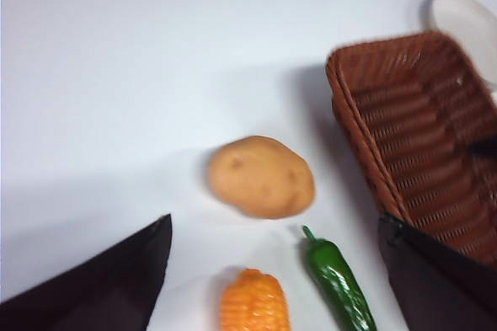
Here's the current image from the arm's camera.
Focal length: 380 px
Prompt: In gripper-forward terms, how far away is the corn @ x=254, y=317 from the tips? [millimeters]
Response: 81 mm

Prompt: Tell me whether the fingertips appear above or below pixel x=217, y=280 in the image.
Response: above

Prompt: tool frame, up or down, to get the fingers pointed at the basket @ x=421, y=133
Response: down

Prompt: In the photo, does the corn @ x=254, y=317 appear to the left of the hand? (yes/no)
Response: yes

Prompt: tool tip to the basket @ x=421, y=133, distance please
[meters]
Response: 0.350 m

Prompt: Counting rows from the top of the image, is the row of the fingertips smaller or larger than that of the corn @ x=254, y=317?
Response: smaller

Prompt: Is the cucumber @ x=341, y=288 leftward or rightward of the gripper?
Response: right

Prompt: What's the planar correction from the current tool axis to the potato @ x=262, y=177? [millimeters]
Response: left by 10 mm, down by 52 mm

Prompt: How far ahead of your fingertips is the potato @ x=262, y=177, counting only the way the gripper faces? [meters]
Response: 0.155 m

